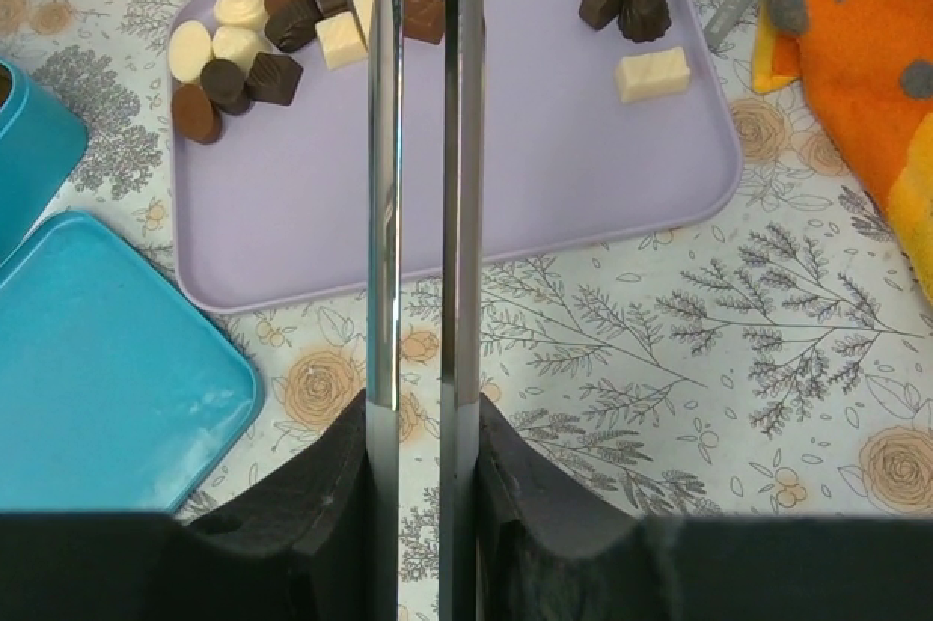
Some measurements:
Pretend the robot grabs the lilac tray at <609, 171> and brings it to the lid at <71, 404>. Does the gripper carry it left or right in the frame? Answer: left
hey, is the gripper to the right of the chocolate at <644, 12> right now? Answer: nope
quick one: gripper goes right, does it move toward the teal box at <5, 178>? Answer: nope
Looking at this image, if the gripper moves 7 cm forward, will the fingertips stop short of the lid at <71, 404>? Answer: yep
